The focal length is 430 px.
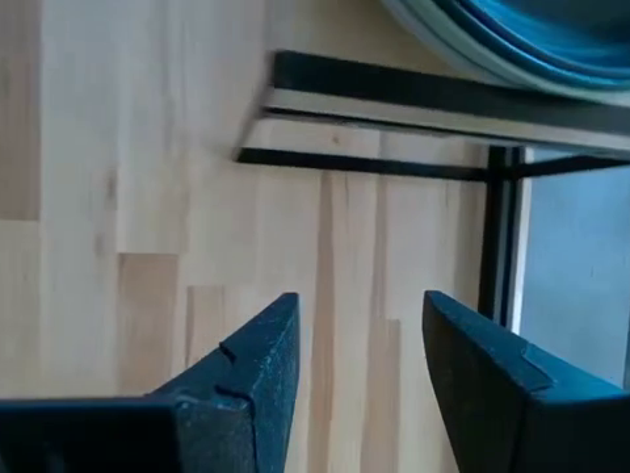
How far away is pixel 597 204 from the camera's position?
1468 mm

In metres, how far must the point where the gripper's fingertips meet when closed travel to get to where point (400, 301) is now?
0.233

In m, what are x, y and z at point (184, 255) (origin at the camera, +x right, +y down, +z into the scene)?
(-0.088, 0.013, 0.289)

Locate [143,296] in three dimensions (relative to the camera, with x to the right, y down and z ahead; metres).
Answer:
(-0.113, 0.040, 0.284)

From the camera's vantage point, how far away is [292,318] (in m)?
0.088

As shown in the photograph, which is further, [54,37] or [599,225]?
[599,225]

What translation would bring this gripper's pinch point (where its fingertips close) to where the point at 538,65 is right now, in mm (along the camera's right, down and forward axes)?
(57, -72, 22)

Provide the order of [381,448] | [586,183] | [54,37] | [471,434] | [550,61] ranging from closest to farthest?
1. [471,434]
2. [550,61]
3. [54,37]
4. [381,448]
5. [586,183]

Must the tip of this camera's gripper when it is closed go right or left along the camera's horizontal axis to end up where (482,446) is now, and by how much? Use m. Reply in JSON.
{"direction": "right", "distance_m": 0.017}

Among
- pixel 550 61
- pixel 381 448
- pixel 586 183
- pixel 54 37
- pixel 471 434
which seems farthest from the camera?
pixel 586 183

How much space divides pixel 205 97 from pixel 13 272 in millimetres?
161

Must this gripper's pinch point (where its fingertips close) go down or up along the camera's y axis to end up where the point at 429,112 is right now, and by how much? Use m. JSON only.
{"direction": "up", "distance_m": 0.059}

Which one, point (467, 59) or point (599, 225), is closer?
point (467, 59)

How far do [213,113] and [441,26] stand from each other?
0.194 meters

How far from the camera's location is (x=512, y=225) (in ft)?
1.100

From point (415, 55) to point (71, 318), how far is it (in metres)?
0.255

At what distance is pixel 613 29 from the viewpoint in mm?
153

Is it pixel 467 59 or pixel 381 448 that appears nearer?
pixel 467 59

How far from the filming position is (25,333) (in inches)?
10.49

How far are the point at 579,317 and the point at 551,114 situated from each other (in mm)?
1618

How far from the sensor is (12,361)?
0.266m

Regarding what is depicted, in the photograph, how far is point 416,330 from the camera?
33.9 cm

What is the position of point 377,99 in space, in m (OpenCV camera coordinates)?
(0.019, -0.041, 0.127)

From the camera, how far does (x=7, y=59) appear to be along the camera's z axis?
25.4 centimetres

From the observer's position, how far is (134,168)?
277mm

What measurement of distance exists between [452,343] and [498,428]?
0.019 m

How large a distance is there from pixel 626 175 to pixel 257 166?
1680 mm
